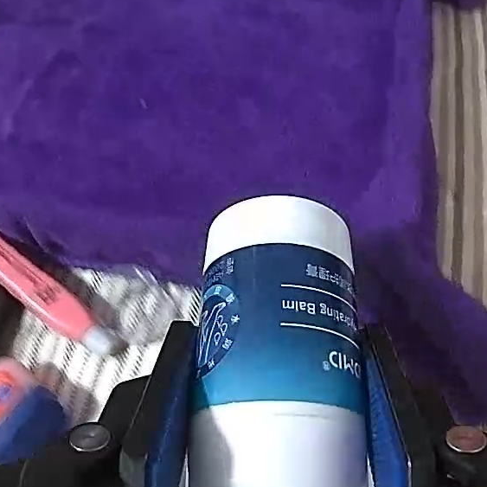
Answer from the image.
Which half of the photo should I crop off to remove the part of the purple towel located at (96, 99), left or right?
left
To centre the purple towel located at (96, 99) in the shot, which way should the camera pan, left or right?
left
